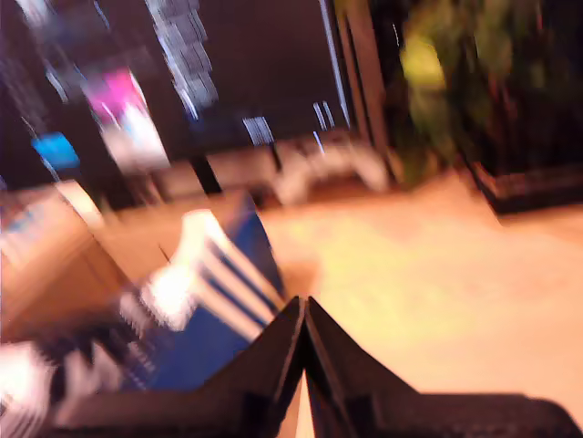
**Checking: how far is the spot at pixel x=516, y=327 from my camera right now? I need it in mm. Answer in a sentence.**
Seen from the camera, the spot at pixel x=516, y=327 lies at a depth of 313 mm.

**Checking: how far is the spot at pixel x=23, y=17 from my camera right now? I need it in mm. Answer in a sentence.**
Seen from the camera, the spot at pixel x=23, y=17 lies at a depth of 500 mm.

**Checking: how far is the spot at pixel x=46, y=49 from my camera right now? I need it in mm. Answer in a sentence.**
Seen from the camera, the spot at pixel x=46, y=49 lies at a depth of 511 mm.

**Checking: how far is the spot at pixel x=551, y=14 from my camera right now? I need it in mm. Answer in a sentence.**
Seen from the camera, the spot at pixel x=551, y=14 lies at a depth of 346 mm.

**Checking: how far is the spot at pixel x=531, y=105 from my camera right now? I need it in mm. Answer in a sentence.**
Seen from the camera, the spot at pixel x=531, y=105 lies at a depth of 412 mm.

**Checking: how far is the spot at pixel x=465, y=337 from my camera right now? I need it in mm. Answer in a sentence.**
Seen from the camera, the spot at pixel x=465, y=337 lies at a depth of 319 mm.

